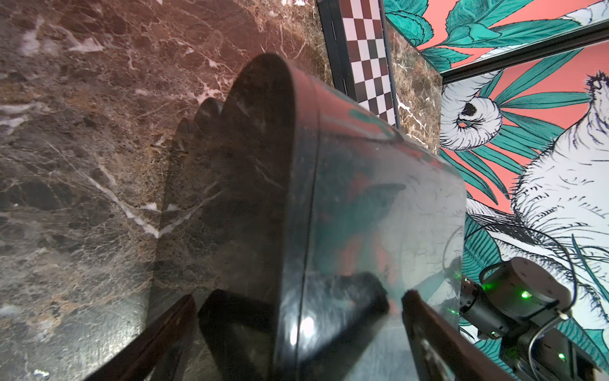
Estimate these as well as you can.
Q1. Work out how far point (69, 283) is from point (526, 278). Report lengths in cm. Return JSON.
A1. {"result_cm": 46.4}

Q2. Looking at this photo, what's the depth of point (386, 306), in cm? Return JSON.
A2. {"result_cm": 9.5}

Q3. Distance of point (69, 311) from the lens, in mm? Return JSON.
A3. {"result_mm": 160}

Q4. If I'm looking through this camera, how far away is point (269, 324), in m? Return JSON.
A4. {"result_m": 0.064}

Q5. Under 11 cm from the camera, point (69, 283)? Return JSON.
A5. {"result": false}

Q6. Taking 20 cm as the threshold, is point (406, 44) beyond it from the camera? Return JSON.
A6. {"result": true}

